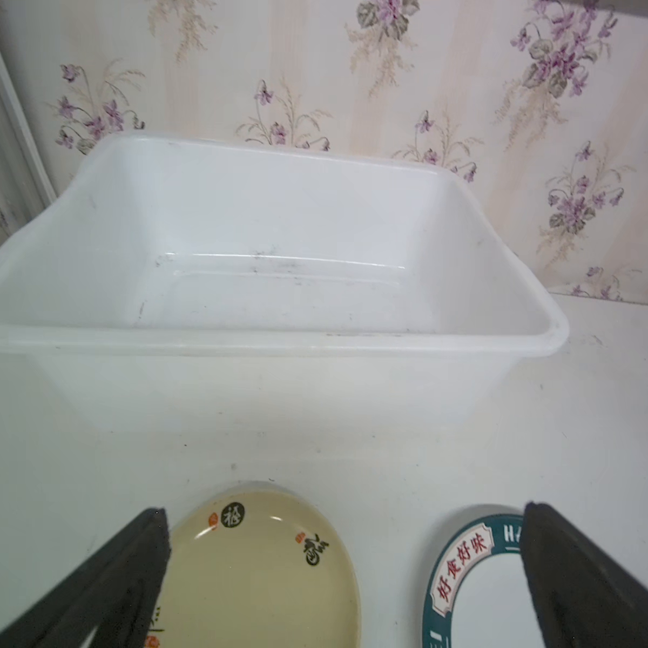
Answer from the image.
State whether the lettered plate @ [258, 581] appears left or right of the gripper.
left
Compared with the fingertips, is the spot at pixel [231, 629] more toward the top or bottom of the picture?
bottom
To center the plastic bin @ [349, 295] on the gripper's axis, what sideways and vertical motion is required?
0.002 m right, then 0.110 m down
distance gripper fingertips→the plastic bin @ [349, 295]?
roughly 0.412 m
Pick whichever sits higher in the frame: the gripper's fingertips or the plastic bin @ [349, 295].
the plastic bin @ [349, 295]
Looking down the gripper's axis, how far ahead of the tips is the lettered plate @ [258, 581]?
roughly 0.091 m
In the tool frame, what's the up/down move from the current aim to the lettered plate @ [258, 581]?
0.187 m down
